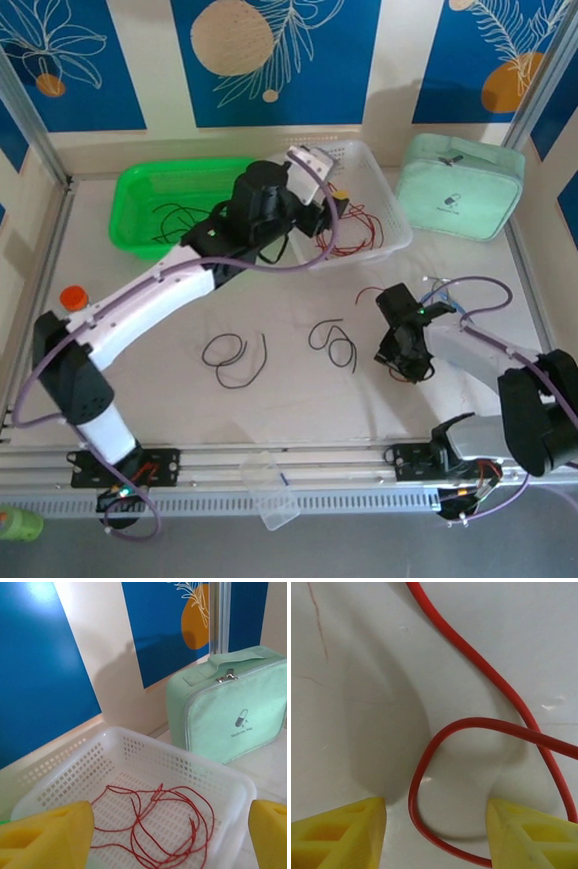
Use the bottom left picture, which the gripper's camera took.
Give the lateral move that would center the gripper on the white basket seen at column 172, row 750. Tell me briefly.
About 0.007 m right, I think.
left or right to line up w/ the mint case seen at column 238, row 707? Tell me briefly.
right
How far past the fingertips, in the pointing direction, is the white basket seen at column 172, row 750? Tell me briefly.
0.319 m from the fingertips.
how far forward must the claw go to be level with the mint case seen at column 238, row 707
Tell me briefly.
The mint case seen at column 238, row 707 is 0.342 m ahead.
